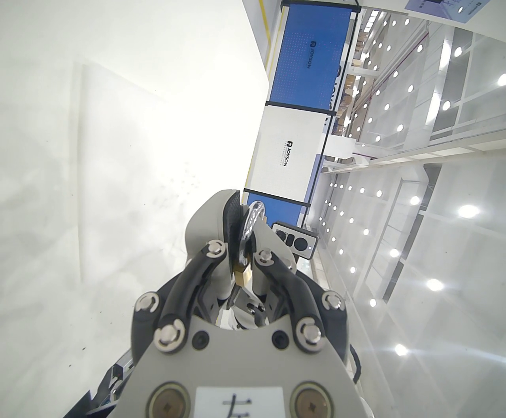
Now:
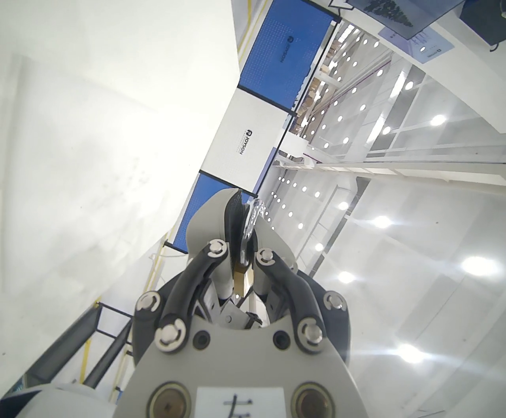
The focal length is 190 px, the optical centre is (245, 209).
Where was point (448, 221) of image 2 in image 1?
out of view
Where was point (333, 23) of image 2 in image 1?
[353, 15]
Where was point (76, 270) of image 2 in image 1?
[146, 269]
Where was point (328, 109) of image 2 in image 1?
[371, 100]
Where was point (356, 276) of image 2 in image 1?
[448, 282]
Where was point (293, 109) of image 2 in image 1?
[331, 109]
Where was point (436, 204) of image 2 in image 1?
out of view
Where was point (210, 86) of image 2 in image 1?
[241, 92]
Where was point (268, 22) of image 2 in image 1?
[287, 37]
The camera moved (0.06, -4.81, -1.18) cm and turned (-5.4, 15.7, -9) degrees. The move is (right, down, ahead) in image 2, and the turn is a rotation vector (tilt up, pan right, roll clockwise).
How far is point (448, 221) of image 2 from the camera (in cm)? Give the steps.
Same point in image 1: out of view, so can't triangulate
Estimated depth: about 523.3 cm
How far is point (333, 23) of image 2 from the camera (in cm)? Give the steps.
Same point in image 1: (353, 15)
Lens distortion: too large to triangulate
Estimated depth: about 257.5 cm
